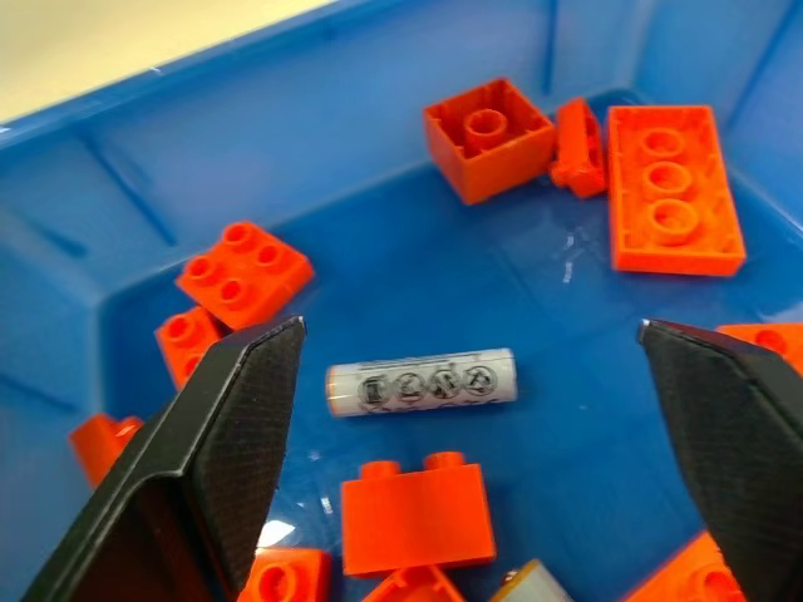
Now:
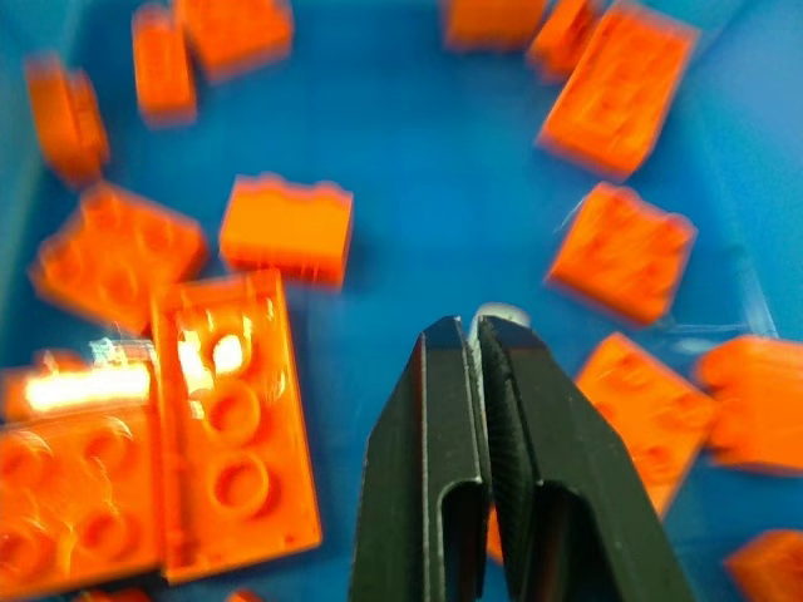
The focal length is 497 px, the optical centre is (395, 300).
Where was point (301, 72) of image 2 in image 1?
[336, 296]
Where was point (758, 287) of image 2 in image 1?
out of view
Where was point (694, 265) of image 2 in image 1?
out of view
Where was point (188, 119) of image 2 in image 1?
hidden
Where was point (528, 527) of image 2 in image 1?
on the gripper
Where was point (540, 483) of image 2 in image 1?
on the gripper
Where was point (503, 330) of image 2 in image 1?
on the gripper
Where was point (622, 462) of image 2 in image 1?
on the gripper
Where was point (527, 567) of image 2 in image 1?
on the gripper
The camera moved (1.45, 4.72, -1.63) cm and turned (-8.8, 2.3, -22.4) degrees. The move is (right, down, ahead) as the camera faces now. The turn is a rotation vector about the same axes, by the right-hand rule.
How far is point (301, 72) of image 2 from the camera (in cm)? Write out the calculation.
Match in image 1: (336, 296)
Lens distortion: small
Corrected for the turn = (336, 296) rotated by (8.8, -2.3, 22.4) degrees = (336, 194)
Parallax in y = 194 - 72 = 122 px
Pixels from centre = 194 - 300 = -106 px
Depth = (focal length × move down - pixels from centre × move ahead) / parallax = (497 × 4.72 - (-106) × (-1.63)) / 122 = (2345.84 - 172.78) / 122 = 2173.06 / 122 = 17.8 cm
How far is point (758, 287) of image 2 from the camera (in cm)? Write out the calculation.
Match in image 1: out of view, so can't triangulate
Depth by eye ≈ 14.2 cm
